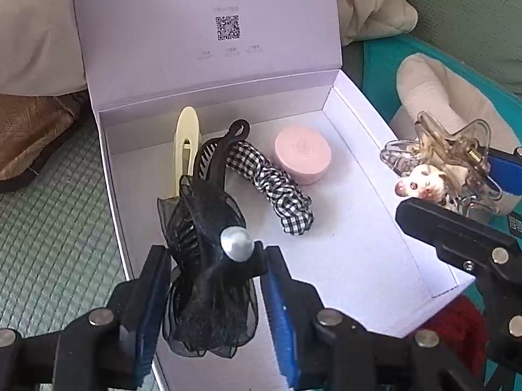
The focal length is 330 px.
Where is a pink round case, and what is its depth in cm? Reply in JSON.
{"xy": [303, 153], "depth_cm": 27.3}
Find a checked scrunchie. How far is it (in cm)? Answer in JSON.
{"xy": [276, 188], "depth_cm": 24.1}
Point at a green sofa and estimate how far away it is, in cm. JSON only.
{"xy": [5, 258], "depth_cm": 21.7}
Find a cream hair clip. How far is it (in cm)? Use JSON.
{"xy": [187, 144], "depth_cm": 25.2}
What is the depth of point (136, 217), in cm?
25.0
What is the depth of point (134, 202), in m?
0.257
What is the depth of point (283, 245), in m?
0.246
